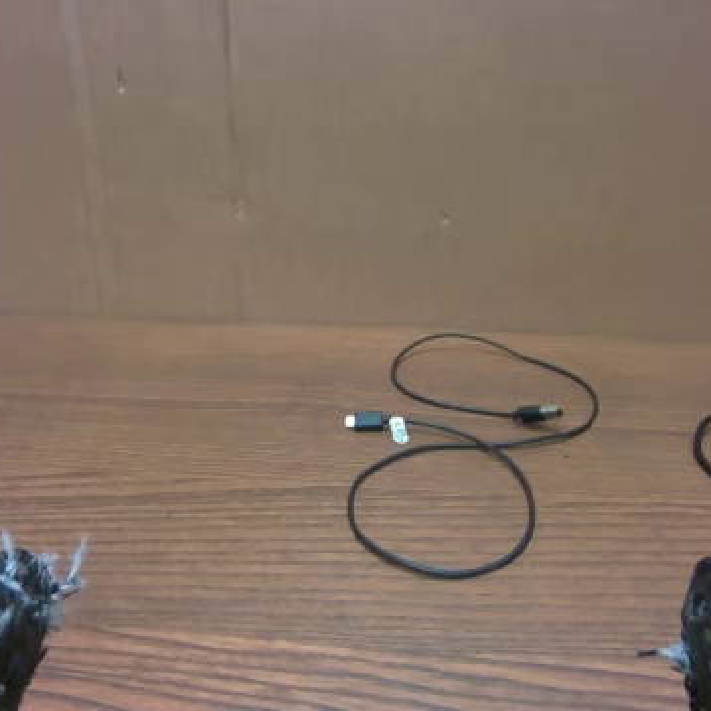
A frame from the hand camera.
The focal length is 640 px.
| sensor-to-connector at (532, 413) distance | 0.471 m |
